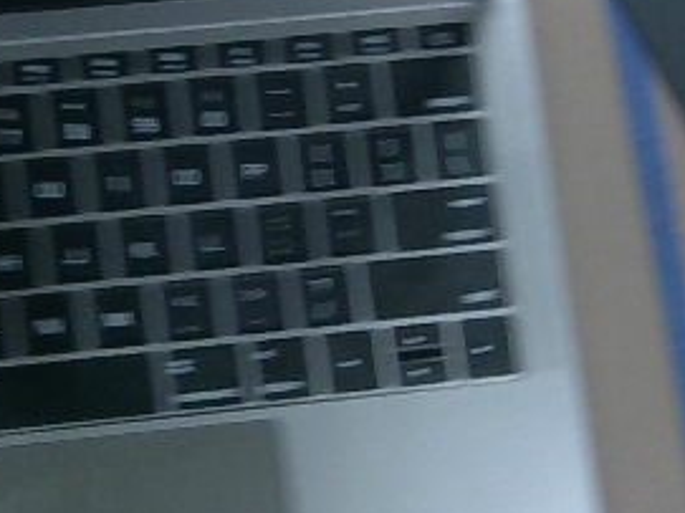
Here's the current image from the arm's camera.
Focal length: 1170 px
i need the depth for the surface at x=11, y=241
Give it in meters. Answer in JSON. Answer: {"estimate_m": 0.319}
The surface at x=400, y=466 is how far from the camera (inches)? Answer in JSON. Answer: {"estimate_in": 13.0}
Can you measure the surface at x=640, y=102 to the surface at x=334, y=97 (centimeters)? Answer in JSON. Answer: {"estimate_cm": 9.1}
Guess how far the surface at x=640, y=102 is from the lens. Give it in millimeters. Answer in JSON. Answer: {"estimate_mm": 352}
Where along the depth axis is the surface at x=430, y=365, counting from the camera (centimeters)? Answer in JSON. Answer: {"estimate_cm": 33.2}
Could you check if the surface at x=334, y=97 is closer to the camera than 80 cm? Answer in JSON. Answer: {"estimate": true}
